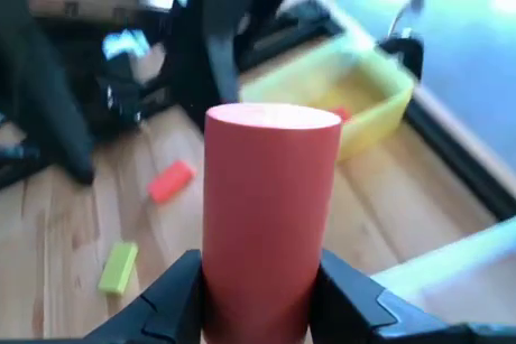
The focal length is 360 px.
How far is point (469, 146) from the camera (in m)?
0.376
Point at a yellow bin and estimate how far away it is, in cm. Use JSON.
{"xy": [347, 76], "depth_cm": 48.0}
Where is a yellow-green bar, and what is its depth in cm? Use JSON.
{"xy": [122, 256], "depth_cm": 44.2}
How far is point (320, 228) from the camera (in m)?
0.083
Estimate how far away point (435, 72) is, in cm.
148.6
